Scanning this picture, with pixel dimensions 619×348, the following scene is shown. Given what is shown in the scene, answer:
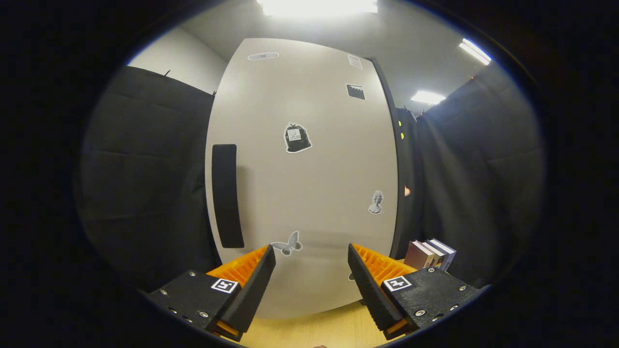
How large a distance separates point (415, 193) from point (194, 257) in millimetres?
1677

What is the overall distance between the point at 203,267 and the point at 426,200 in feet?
5.57

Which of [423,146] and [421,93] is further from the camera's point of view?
[421,93]

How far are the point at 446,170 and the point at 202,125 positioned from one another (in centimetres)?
179.2

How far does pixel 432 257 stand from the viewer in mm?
356

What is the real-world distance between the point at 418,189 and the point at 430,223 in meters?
0.33

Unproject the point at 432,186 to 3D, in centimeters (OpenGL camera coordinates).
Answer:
(89.0, -5.1, -94.5)

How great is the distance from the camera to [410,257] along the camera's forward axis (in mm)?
479

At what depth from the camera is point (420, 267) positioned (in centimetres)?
38.1

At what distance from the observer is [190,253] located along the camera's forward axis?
66.1 centimetres

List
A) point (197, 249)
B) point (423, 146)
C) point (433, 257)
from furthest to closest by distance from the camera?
point (423, 146) → point (197, 249) → point (433, 257)

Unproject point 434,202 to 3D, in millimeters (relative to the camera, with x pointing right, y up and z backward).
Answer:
(875, -186, -888)

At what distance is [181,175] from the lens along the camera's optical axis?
73.3 cm

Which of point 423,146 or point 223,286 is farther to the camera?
point 423,146

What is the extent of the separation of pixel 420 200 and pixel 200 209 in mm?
1605

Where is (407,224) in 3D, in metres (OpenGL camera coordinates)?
(0.713, -0.382, -1.014)

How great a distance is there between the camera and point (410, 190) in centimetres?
107.6

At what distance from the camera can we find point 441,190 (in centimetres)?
84.7

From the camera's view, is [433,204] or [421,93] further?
[421,93]

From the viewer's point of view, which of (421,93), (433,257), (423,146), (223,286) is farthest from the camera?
(421,93)

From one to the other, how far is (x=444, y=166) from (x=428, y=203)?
0.35m

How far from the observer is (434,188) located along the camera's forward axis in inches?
36.47

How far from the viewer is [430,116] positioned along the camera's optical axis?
96.8cm
